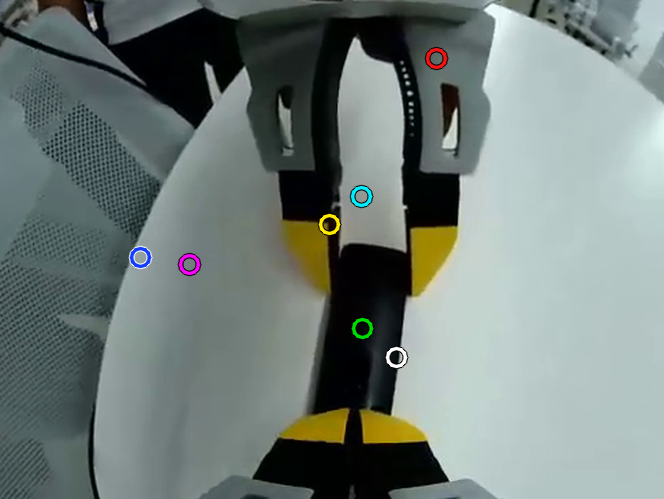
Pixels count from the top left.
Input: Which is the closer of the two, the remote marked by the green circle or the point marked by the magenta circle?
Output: The remote marked by the green circle is nearer.
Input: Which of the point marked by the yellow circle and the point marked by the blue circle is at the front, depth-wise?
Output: Should be the point marked by the yellow circle.
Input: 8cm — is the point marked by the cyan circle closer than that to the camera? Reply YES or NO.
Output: NO.
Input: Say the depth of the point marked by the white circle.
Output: It's roughly 13.9cm from the lens.
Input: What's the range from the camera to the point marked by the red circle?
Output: Looks like 7.8cm.
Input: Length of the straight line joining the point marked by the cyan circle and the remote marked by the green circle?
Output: It's about 8.7cm.
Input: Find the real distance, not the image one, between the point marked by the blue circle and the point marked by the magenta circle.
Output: ~5.0cm
